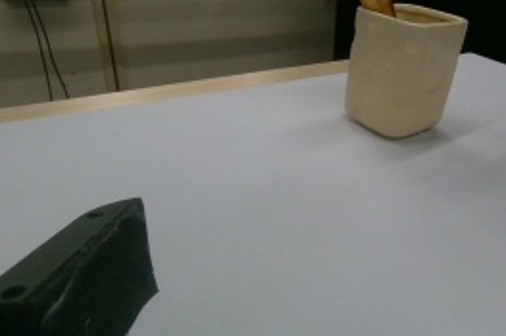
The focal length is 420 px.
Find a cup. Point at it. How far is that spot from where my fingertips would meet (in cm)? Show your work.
Where the fingertips would meet: at (338, 214), depth ≈ 11.4 cm
Cup: at (404, 50), depth ≈ 35.3 cm
Ahead = object depth - fingertip depth = 35.3 - 11.4 = 23.9 cm
Right of the fingertips ≈ 7.7 cm
Down from the fingertips ≈ -12.3 cm
Total distance = √(ahead² + right² + down²) = √(23.9² + 7.7² + (-12.3)²) = 28.0 cm
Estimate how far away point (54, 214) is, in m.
0.272
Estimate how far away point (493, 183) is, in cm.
35.2
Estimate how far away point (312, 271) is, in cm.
24.7
